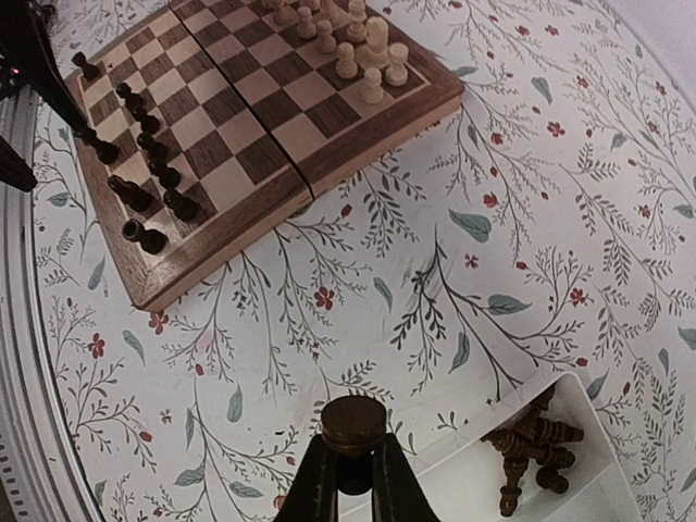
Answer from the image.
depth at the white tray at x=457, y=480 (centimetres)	20.6
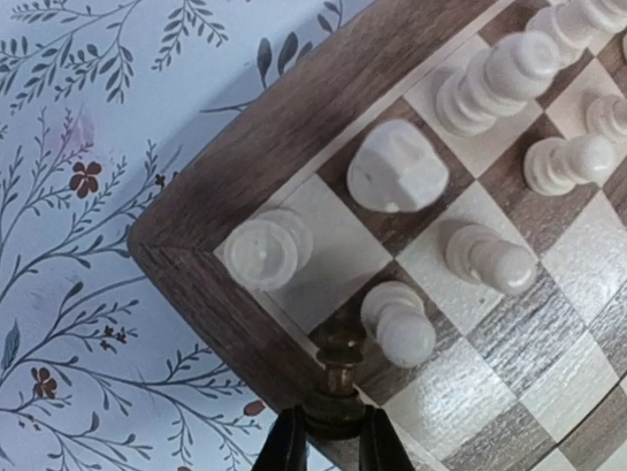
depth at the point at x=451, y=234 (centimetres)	9.8
